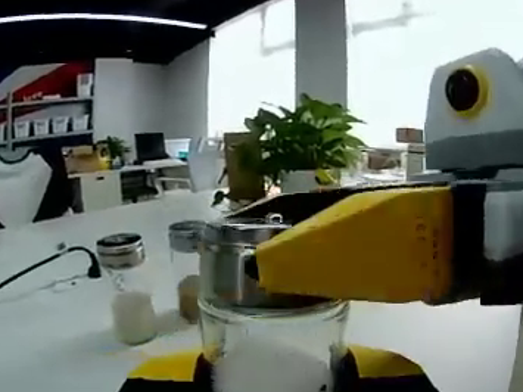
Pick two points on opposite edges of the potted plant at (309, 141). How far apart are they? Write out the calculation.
Actual size ≈ 30.7 cm
Edges: (259, 158), (350, 129)
Size in the image = √((350 - 259)² + (158 - 129)²) = 96 px
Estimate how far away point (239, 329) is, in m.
0.077
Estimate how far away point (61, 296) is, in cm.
39.5
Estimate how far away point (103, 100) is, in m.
4.222
